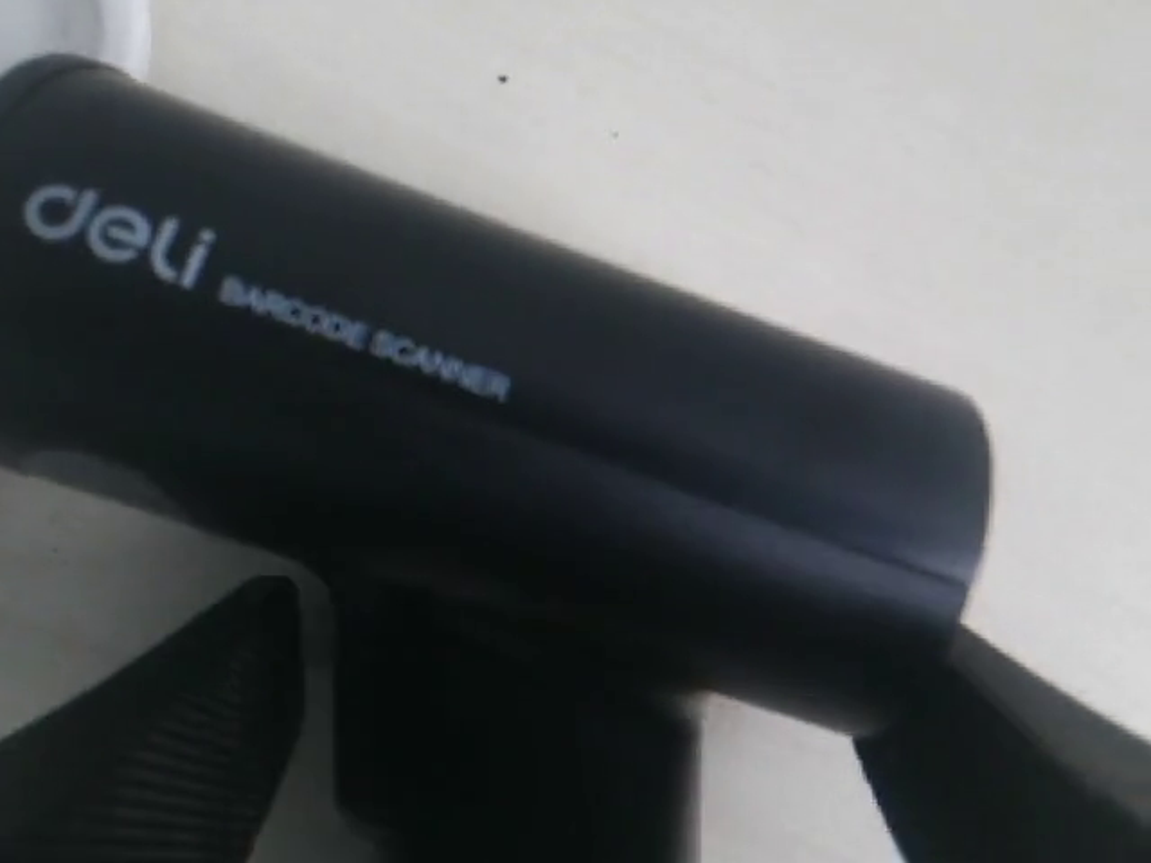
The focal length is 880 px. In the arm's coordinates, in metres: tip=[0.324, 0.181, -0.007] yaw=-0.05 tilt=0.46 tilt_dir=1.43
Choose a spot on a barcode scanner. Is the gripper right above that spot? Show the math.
Barcode scanner: pixel (585, 498)
Going straight down, the gripper lands at: (569, 632)
Error right in the image ≈ -0.002 m
Error up in the image ≈ 0.018 m
Image right, in the arm's axes = (cos(yaw), sin(yaw)) = (cos(-0.05), sin(-0.05)) = (0.999, -0.050)
Image up, in the arm's axes = (-sin(yaw), cos(yaw)) = (0.050, 0.999)
Move = error right * image right + error up * image up = -0.002 * (0.999, -0.050) + 0.018 * (0.050, 0.999) = (-0.001, 0.018) m
Target = tip + move = (0.324, 0.181) + (-0.001, 0.018) = (0.323, 0.199) m
Length of the move = sqrt((-0.001)^2 + 0.018^2) = 0.018 m
Lined up (within 0.02 m)? 0.018 < 0.02, so yes
